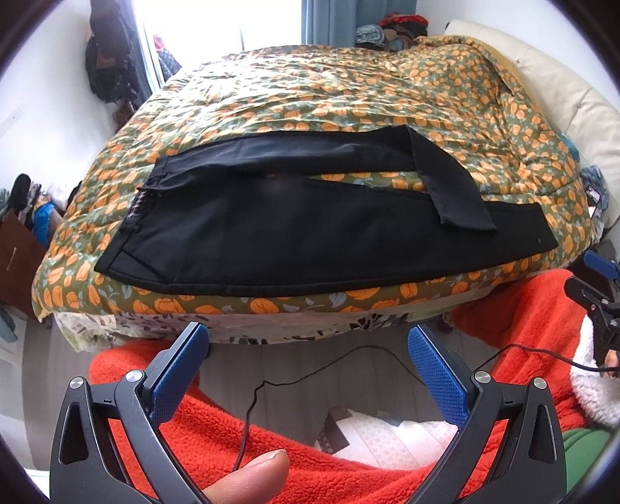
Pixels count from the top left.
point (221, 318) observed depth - 340 millimetres
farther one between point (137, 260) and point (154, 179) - point (154, 179)
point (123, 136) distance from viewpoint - 601 millimetres
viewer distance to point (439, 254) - 335 millimetres
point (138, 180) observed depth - 456 millimetres
